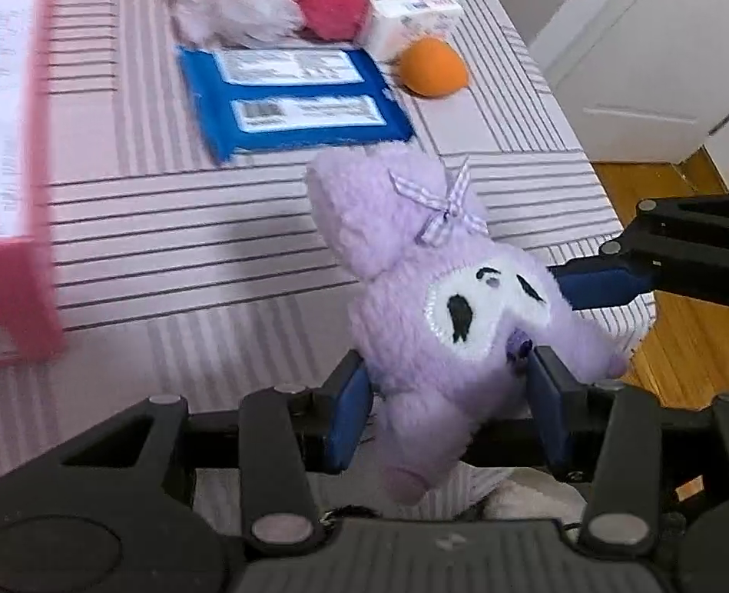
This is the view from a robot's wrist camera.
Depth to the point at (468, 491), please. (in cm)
26.4 cm
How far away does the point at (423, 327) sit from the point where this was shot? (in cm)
15.3 cm
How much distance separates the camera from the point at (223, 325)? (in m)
0.267 m
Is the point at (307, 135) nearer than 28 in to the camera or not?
yes
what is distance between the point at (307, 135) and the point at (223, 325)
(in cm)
11.7 cm
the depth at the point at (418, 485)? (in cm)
15.5 cm
